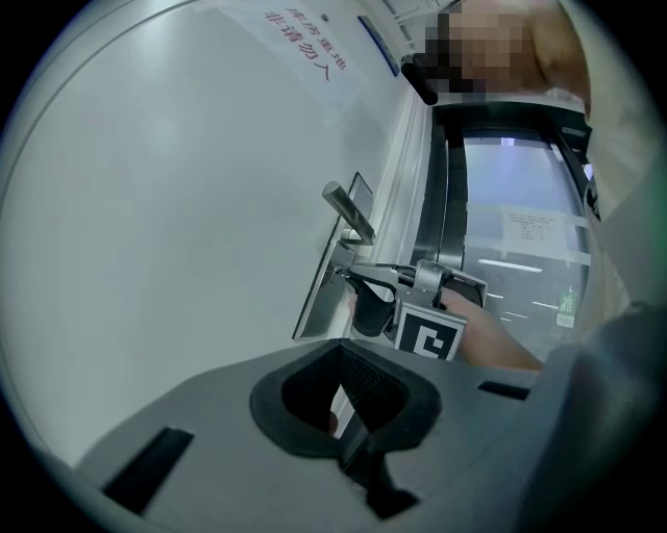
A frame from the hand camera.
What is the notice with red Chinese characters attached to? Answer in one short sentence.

The notice is on the white door.

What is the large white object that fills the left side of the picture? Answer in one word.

Door

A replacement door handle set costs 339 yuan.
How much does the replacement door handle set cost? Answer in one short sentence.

The replacement door handle set costs 339 yuan.

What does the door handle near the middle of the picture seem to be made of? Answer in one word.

Metal

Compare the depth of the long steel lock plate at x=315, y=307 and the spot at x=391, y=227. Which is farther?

the spot at x=391, y=227

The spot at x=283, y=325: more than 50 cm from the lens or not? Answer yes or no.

no

